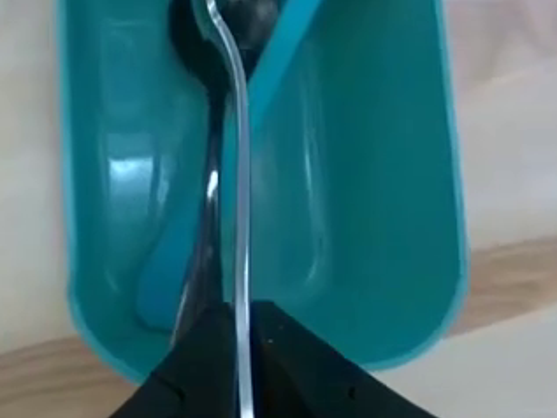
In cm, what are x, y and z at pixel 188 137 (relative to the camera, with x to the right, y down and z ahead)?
(-3.1, -2.4, 19.2)

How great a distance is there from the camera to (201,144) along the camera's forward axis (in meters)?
0.193

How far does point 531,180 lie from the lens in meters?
0.250

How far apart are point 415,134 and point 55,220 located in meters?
0.113

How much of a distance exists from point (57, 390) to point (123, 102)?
96 millimetres

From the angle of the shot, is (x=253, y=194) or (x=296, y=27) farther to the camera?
(x=253, y=194)

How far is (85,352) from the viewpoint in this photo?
175mm

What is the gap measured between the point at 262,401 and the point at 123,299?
10.4 centimetres

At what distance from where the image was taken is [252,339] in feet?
0.293

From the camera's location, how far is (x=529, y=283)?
242mm

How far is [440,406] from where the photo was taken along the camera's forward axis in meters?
0.220

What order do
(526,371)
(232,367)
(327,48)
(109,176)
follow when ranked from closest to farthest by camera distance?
(232,367) → (109,176) → (327,48) → (526,371)

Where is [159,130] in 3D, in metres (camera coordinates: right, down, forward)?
(-0.041, -0.026, 0.189)

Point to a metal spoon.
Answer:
(241, 127)

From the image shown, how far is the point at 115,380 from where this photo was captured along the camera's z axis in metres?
0.177

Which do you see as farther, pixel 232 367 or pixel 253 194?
pixel 253 194

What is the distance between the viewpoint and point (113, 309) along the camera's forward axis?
0.166 metres

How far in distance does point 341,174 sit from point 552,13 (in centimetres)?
13.6
